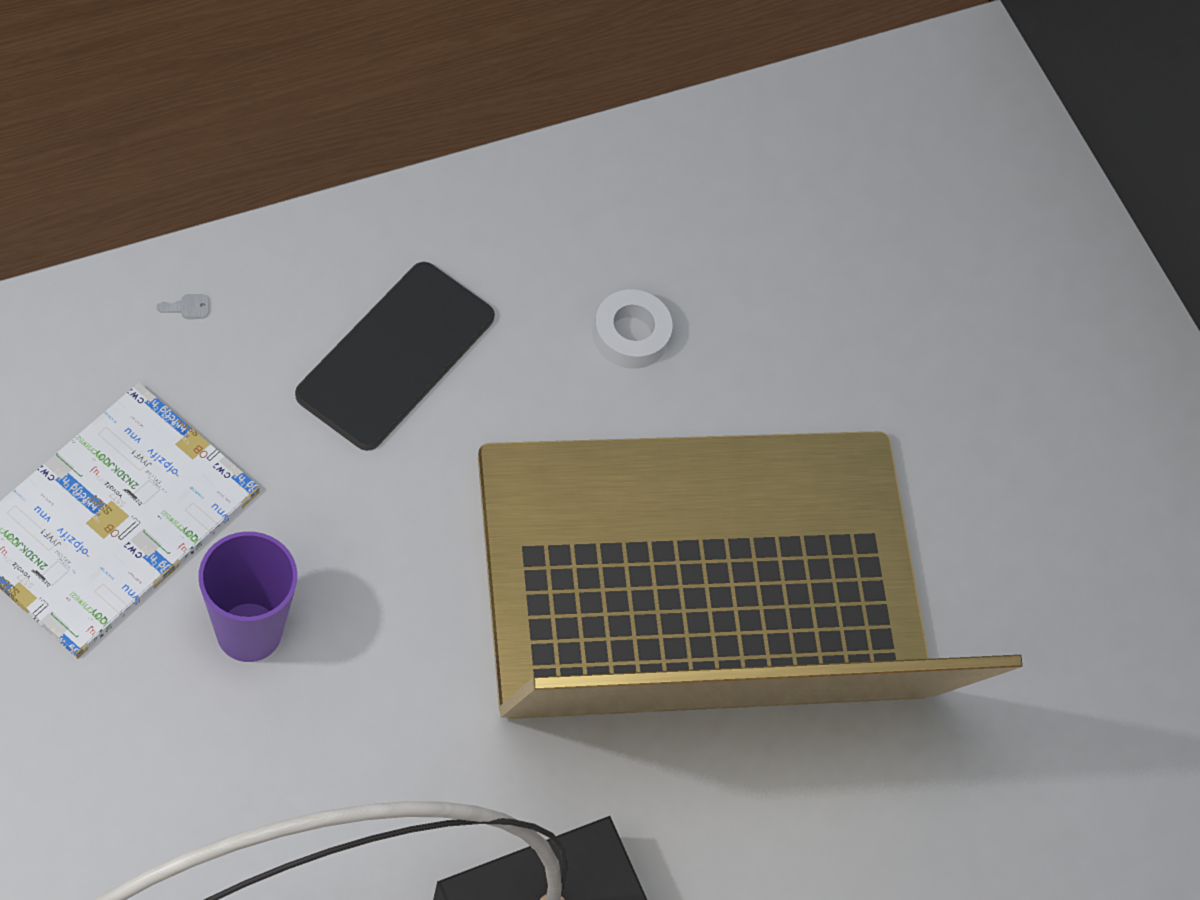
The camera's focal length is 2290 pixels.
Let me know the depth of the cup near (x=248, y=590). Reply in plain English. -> The camera is separated from the cup near (x=248, y=590) by 5.2 ft.
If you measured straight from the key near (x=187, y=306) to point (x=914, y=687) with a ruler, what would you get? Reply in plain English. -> In the real scene, the key near (x=187, y=306) and point (x=914, y=687) are separated by 2.0 ft, point to point.
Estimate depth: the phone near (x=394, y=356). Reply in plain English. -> The distance from the camera to the phone near (x=394, y=356) is 5.6 ft.
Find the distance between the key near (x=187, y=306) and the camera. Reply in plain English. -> The estimated depth of the key near (x=187, y=306) from the camera is 5.6 ft.
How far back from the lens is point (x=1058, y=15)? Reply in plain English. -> The image puts point (x=1058, y=15) at a depth of 6.2 ft.
